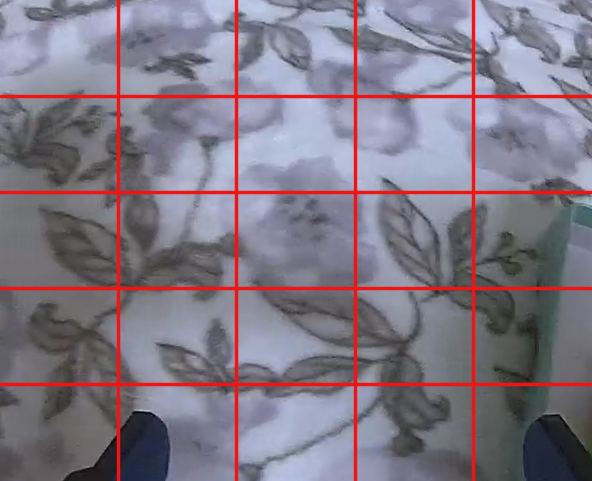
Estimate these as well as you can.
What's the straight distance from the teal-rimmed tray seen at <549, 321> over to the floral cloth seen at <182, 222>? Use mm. 157
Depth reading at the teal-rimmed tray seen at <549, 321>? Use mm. 179
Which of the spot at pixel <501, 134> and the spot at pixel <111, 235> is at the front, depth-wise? spot at pixel <111, 235>
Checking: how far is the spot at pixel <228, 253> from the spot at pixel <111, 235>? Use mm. 53
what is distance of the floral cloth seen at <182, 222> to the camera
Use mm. 220
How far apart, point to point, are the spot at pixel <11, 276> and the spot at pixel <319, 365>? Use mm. 140
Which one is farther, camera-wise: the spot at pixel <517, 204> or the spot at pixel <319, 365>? spot at pixel <517, 204>
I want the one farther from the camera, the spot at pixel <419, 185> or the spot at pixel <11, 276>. spot at pixel <419, 185>
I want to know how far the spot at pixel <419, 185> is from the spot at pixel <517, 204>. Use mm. 50
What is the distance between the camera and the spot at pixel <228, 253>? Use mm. 214
